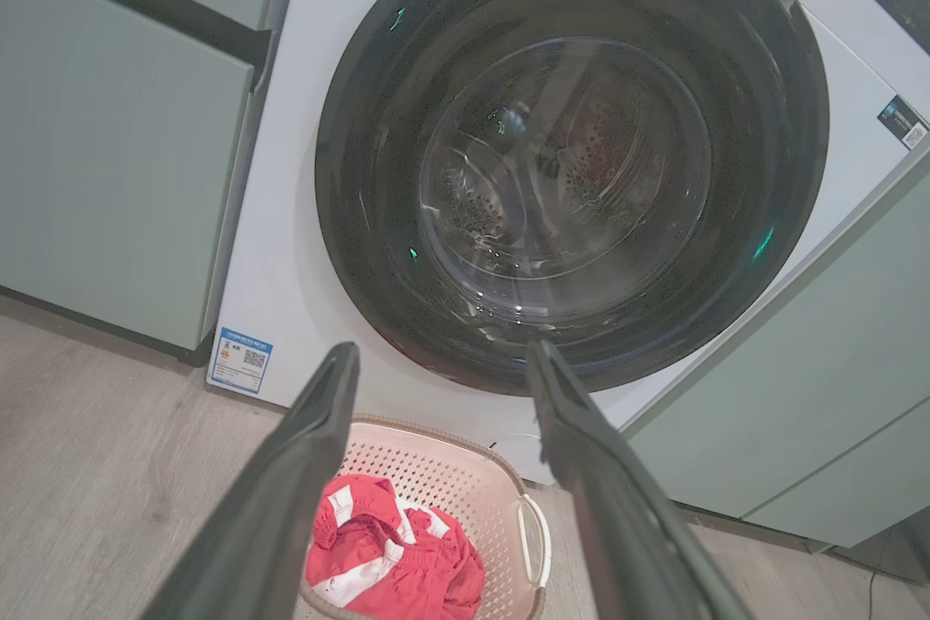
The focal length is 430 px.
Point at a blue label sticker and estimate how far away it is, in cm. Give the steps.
Pixel: (241, 352)
Edge pixels: (215, 353), (265, 368)
Span in the image = √((265 - 215)² + (368 - 353)²) = 52 px
True span ≈ 7.1 cm
Distance from the camera = focal length × true span / span in the image = 430 × 7.1 / 52 = 58.7 cm
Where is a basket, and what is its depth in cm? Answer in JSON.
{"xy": [451, 474], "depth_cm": 62.5}
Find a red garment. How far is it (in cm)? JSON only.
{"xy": [396, 566], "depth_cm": 48.2}
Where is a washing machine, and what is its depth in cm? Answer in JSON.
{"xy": [563, 171], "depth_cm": 46.3}
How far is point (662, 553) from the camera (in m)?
0.062
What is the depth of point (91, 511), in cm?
47.9
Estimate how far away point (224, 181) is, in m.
0.445
